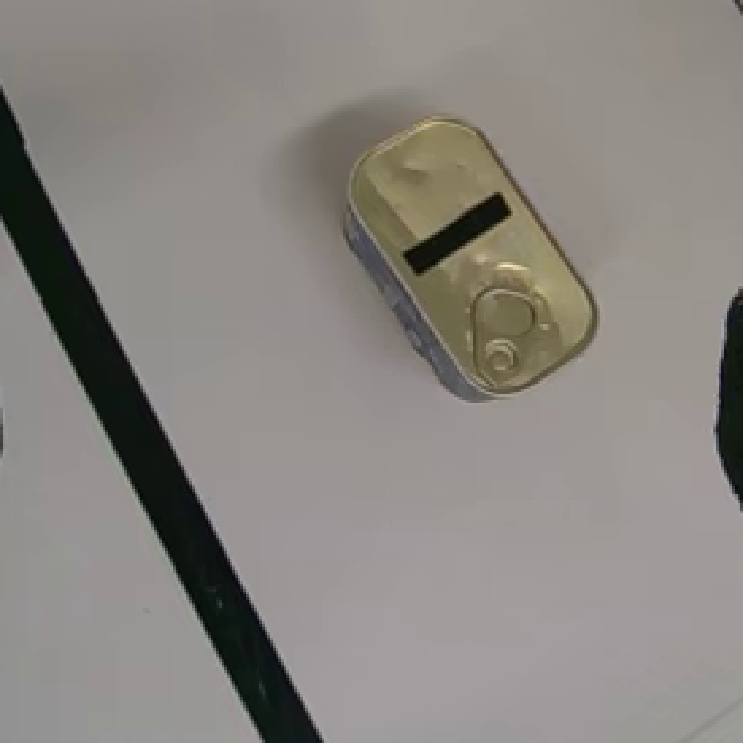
**Question:** For my lab report, what is the width of the oblong gold-lidded metal tin (cm)? Return JSON.
**Answer:** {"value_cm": 6.2}

**Question:** What would a ruler say the oblong gold-lidded metal tin is, lengthwise (cm)? Return JSON.
**Answer:** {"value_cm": 10.0}

**Question:** Give the depth of the oblong gold-lidded metal tin relative to the camera. Measure in cm. Return JSON.
**Answer:** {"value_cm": 37.5}

